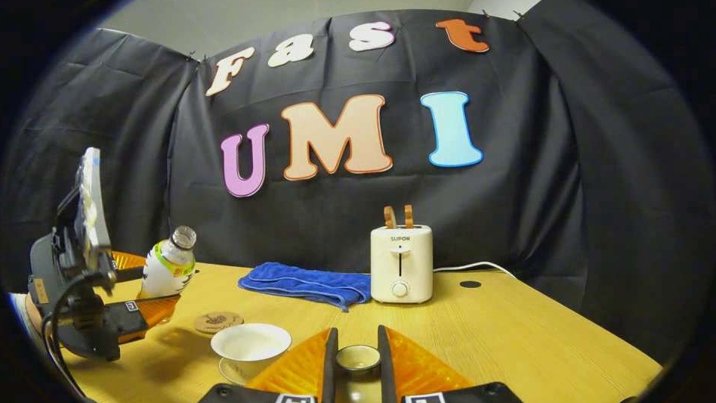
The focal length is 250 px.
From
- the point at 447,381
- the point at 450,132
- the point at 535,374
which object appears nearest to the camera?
the point at 447,381

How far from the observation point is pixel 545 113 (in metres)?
0.579

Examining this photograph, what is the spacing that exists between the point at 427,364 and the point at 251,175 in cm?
102.9

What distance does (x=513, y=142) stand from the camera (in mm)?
619

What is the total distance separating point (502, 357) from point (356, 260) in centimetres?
65.3

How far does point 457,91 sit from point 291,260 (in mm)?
958

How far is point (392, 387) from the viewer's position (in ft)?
0.214

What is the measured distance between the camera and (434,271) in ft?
2.280

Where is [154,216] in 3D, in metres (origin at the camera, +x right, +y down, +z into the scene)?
(-1.084, 0.052, 0.946)

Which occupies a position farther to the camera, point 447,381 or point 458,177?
point 458,177

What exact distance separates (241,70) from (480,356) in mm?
1718

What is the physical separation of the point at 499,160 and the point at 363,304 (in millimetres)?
604

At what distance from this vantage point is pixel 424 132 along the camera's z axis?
2.570 feet

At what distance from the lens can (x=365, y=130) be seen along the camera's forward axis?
846 mm

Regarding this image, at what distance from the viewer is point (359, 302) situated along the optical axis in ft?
1.554

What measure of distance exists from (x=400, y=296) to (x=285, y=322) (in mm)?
233

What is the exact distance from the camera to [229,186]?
0.992 meters

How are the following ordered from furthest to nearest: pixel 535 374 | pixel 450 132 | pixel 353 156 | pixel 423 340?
pixel 353 156
pixel 450 132
pixel 423 340
pixel 535 374

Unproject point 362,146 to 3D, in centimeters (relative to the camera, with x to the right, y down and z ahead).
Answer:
(1.4, -22.5, 84.3)

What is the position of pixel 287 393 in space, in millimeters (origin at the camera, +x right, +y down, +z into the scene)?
(-27, 80, 59)

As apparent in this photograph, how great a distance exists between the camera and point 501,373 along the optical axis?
173 mm

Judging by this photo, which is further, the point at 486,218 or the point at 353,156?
the point at 353,156

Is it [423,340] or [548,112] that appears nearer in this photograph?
[423,340]
